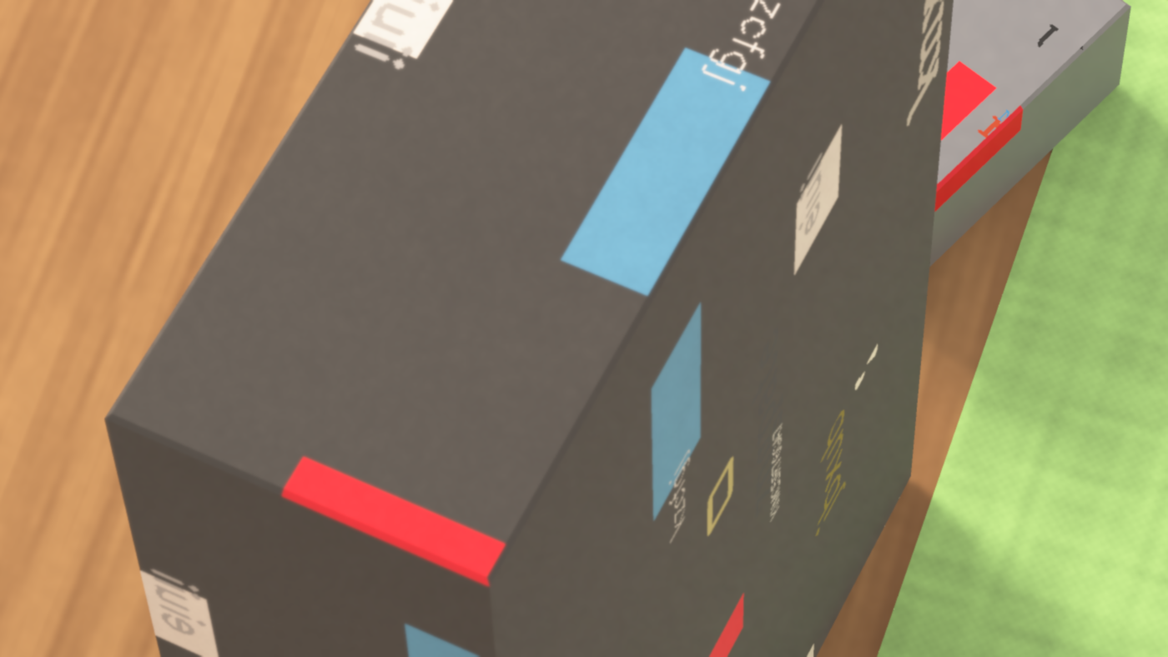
50 centimeters: is the point at (823,149) farther than that from the camera?
(1) Yes
(2) No
Answer: (1)
Report the point-to-point distance between the point at (946,110) and the point at (621,121).
(1) 25.4 centimeters
(2) 14.8 centimeters
Answer: (1)
From this vantage point, how far off is the point at (148,651)?
(1) 10.3 centimeters
(2) 83.6 centimeters
(3) 41.6 centimeters
(4) 20.7 centimeters
Answer: (2)
Is the point at (946,110) or is the point at (752,94) the farther one from the camera?
(1) the point at (946,110)
(2) the point at (752,94)
Answer: (1)
For the log: distance between the point at (752,94) and the point at (148,651)?
(1) 26.2 centimeters
(2) 13.2 centimeters
(3) 52.1 centimeters
Answer: (1)
Distance from the point at (754,149) to the point at (50,582)?
(1) 26.8 centimeters
(2) 12.5 centimeters
Answer: (1)
